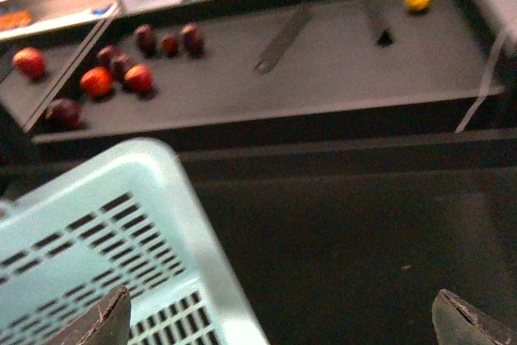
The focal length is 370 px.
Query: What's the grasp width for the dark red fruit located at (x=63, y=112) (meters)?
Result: About 0.091 meters.
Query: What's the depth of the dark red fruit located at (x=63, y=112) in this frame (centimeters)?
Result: Somewhere near 101.2 centimeters.
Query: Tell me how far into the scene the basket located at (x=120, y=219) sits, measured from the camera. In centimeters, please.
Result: Maybe 29.4 centimeters.
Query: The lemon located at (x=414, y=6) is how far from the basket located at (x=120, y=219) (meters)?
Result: The distance is about 1.130 meters.
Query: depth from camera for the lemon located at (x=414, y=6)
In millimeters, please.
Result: 1051 millimeters or so.
